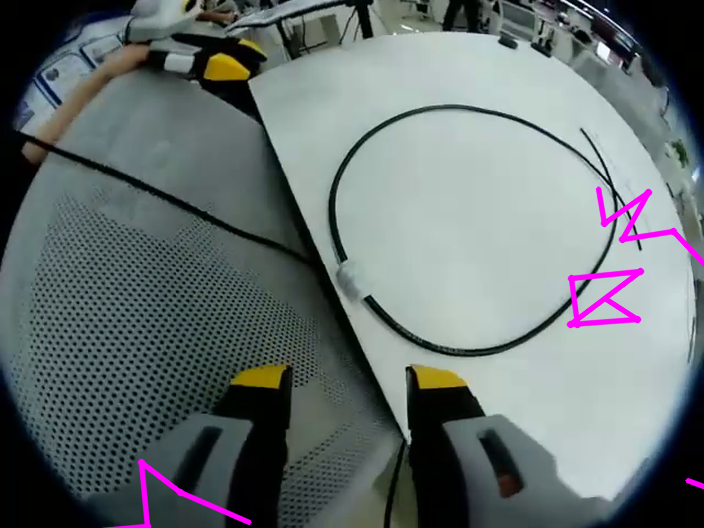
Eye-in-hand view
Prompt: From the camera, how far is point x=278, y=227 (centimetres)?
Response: 22.0 centimetres

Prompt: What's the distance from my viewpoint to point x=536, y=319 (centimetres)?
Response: 16.3 centimetres

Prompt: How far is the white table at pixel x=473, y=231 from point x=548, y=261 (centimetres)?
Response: 9.3 centimetres

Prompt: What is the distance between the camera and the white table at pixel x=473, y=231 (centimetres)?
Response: 19.4 centimetres

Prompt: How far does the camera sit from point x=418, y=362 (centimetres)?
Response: 17.0 centimetres

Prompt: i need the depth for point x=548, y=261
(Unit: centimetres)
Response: 17.5 centimetres

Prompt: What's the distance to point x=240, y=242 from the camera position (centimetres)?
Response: 16.6 centimetres

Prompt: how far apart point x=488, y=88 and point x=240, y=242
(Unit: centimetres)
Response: 44.0 centimetres

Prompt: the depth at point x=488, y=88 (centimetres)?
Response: 25.8 centimetres

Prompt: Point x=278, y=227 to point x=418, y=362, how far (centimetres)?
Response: 17.8 centimetres

